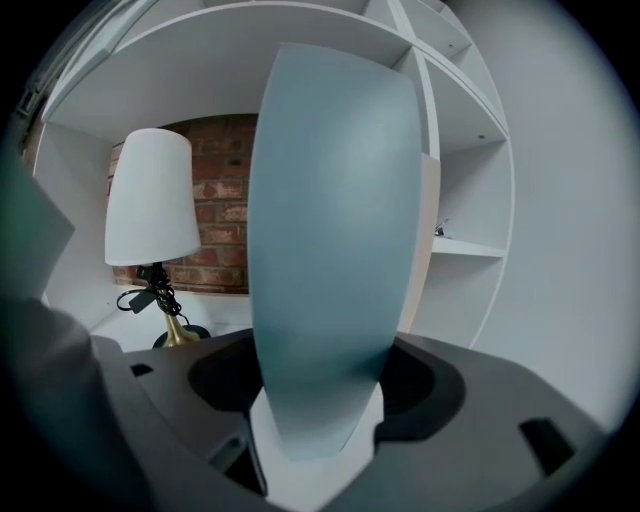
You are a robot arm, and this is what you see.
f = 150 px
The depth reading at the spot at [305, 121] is 42 mm.
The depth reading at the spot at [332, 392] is 69 mm.
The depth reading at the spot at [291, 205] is 48 mm.
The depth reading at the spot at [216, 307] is 315 mm.
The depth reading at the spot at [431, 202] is 111 mm.
